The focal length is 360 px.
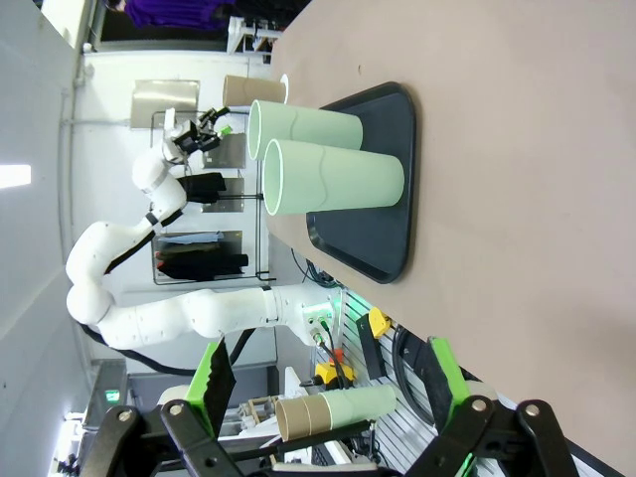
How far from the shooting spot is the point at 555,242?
0.800 feet

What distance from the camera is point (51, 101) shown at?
2683mm

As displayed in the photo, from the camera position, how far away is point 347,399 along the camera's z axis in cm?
68.4

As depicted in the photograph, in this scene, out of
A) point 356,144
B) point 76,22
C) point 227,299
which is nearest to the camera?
point 356,144

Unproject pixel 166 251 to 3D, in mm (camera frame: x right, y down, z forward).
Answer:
(-1749, 52, 3779)

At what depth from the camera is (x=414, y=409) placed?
0.65 metres

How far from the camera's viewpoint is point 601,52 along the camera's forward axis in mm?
176

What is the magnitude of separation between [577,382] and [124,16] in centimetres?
514.2

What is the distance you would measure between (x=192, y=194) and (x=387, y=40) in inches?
143.08

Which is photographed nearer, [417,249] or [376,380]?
[417,249]

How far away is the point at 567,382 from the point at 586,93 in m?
0.22

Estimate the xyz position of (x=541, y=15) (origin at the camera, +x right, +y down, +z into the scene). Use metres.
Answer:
(0.183, -0.195, 0.218)

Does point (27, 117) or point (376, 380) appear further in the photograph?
point (27, 117)

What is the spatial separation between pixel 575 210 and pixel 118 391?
15.834ft

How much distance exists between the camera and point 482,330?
0.32 m

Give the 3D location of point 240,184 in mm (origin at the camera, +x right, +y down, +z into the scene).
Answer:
(-948, -728, 4062)

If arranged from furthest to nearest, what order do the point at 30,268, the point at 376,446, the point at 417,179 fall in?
the point at 30,268, the point at 376,446, the point at 417,179

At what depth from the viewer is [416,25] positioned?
375 millimetres

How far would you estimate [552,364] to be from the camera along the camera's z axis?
24.4cm

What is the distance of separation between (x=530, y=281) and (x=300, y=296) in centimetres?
73.3

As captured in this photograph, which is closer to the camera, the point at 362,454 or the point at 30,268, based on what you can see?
the point at 362,454

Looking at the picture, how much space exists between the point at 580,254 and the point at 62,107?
435.7 cm

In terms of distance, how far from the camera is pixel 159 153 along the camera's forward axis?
0.93 meters
